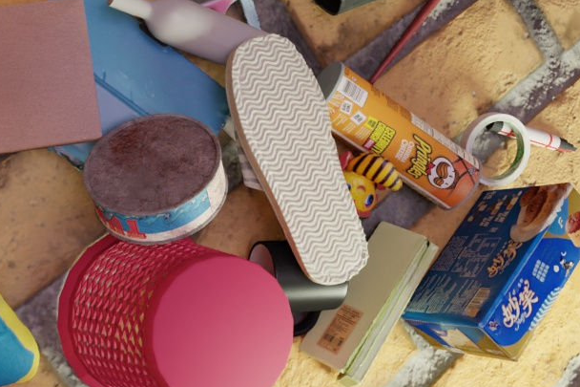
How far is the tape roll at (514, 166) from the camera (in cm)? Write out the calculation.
Opposite edges: (495, 112), (495, 189)
True size across the view ≈ 9.6 cm
Size in pixels = 189 − 112 = 77 px
Focal length ≈ 880 px
Depth = focal length × true size ÷ size in pixels = 880 × 9.6 ÷ 77 = 109.7 cm
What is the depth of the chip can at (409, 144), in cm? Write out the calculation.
Opposite edges: (317, 79), (475, 190)
True size across the view ≈ 22.5 cm
Size in pixels = √((475 − 317)² + (190 − 79)²) = 193 px
Depth = focal length × true size ÷ size in pixels = 880 × 22.5 ÷ 193 = 102.6 cm
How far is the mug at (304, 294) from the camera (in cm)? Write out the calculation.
Opposite edges: (257, 241), (310, 330)
True size across the view ≈ 11.3 cm
Size in pixels = √((310 − 257)² + (330 − 241)²) = 104 px
Depth = focal length × true size ÷ size in pixels = 880 × 11.3 ÷ 104 = 95.6 cm
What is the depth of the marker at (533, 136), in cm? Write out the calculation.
Opposite edges: (489, 125), (576, 149)
True size across the view ≈ 11.8 cm
Size in pixels = √((576 − 489)² + (149 − 125)²) = 90 px
Depth = focal length × true size ÷ size in pixels = 880 × 11.8 ÷ 90 = 115.4 cm
